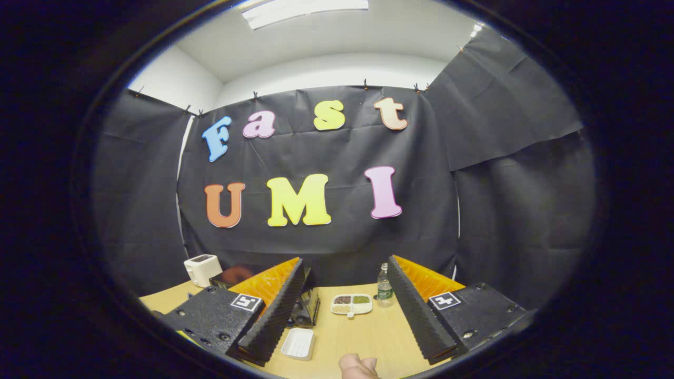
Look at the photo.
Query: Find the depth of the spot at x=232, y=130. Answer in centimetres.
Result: 95.4 cm
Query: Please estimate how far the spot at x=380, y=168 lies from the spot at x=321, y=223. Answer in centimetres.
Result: 48.3 cm
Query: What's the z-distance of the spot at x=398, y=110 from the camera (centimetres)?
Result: 97.6 cm
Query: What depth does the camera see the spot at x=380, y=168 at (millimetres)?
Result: 931 mm
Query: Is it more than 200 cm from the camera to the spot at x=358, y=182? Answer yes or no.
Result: No
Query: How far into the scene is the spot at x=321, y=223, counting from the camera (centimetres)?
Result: 91.6 cm
